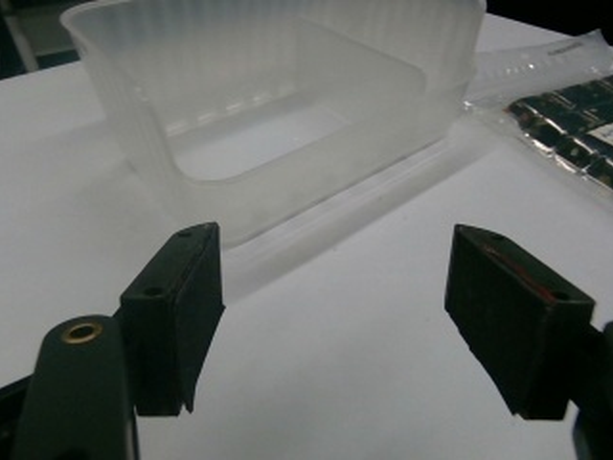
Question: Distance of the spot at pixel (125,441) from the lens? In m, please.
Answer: 0.048 m

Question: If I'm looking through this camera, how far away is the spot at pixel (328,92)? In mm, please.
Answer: 328 mm

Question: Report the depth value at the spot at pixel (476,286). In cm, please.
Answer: 9.1 cm

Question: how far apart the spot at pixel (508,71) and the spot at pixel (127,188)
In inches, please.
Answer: 13.8 in

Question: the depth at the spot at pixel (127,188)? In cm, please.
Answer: 26.4 cm

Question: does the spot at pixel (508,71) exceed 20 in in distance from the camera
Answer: nope

